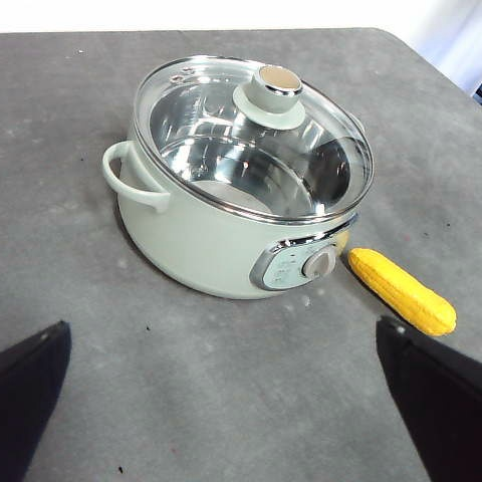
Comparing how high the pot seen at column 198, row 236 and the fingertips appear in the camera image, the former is higher.
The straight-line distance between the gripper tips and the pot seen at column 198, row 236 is 26.1 centimetres.
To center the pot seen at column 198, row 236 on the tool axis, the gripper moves 2.2 centimetres to the left and 6.1 centimetres down.
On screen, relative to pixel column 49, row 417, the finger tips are higher.
